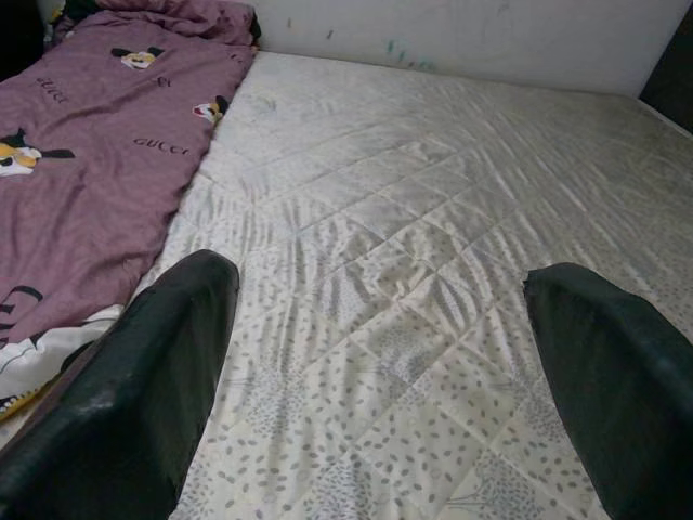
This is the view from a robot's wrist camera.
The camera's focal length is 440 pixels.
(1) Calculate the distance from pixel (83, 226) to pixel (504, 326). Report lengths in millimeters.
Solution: Approximately 585 mm.
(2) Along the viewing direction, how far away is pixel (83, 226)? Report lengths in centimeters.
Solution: Approximately 60.2 cm.
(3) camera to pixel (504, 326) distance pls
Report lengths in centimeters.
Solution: Approximately 59.2 cm.
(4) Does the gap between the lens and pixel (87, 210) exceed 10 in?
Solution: Yes.
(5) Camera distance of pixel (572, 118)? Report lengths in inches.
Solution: Approximately 49.7 in.
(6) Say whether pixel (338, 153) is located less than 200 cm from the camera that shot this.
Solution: Yes.
